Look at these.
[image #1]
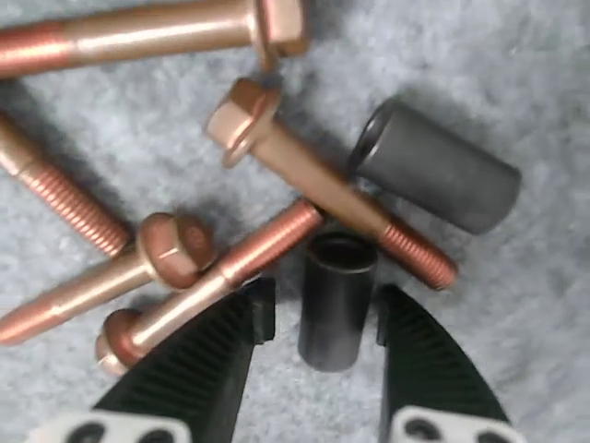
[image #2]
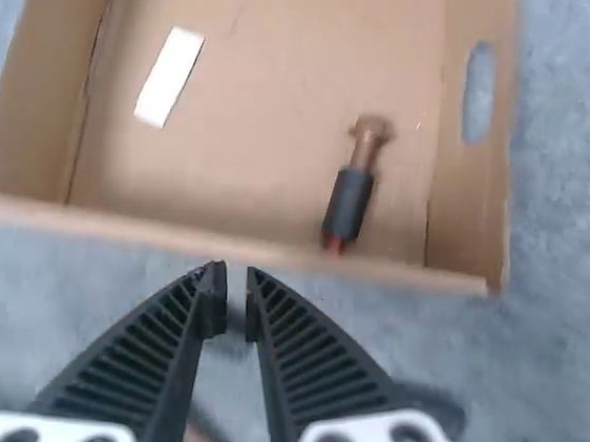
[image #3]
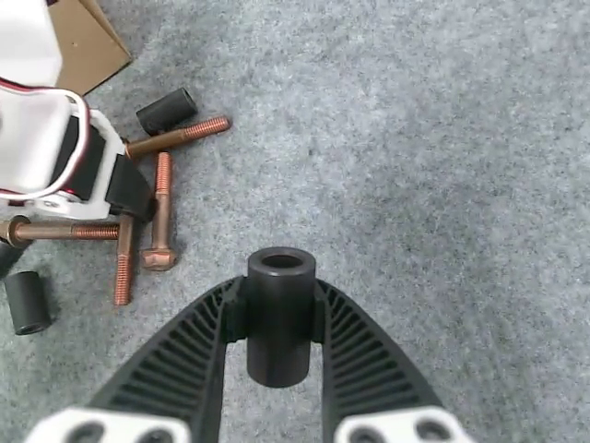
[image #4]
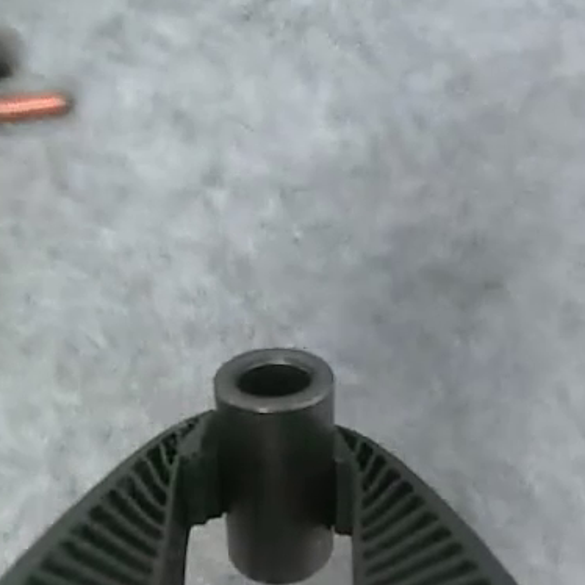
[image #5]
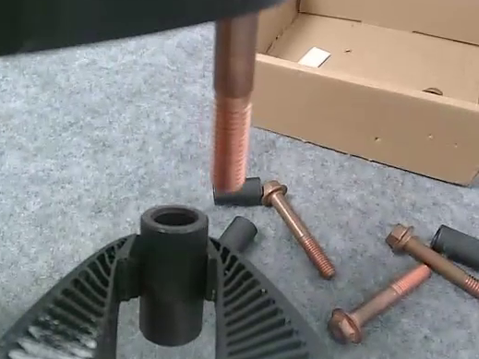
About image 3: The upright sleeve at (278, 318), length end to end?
4.1 centimeters
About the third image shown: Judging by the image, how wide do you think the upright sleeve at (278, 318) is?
1.9 centimeters
